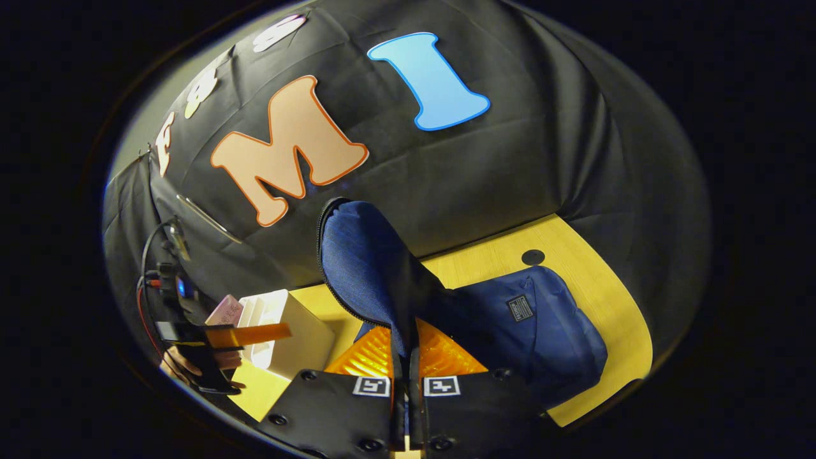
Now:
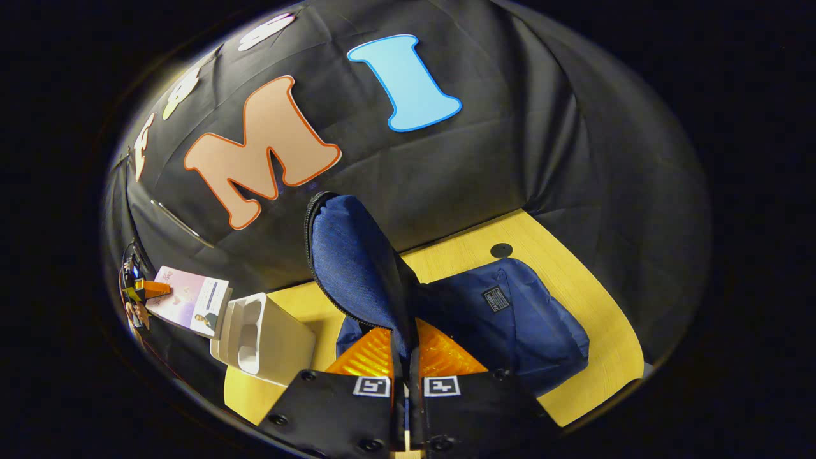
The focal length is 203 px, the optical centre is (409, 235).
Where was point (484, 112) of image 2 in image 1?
[514, 110]
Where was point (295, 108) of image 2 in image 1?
[320, 108]
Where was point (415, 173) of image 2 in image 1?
[445, 173]
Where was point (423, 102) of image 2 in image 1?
[450, 101]
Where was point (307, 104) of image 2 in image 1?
[332, 103]
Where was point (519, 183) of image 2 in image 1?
[553, 187]
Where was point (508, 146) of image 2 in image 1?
[540, 146]
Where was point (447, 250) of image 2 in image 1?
[477, 255]
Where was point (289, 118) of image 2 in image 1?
[314, 118]
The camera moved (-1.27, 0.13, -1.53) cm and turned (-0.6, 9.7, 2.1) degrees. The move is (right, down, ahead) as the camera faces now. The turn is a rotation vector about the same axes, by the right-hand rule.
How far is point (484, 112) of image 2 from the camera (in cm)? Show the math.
In image 1: (514, 110)
Lens distortion: too large to triangulate
Estimated depth ≈ 34.9 cm
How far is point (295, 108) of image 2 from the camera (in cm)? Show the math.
In image 1: (320, 108)
Lens distortion: too large to triangulate
Estimated depth ≈ 29.0 cm
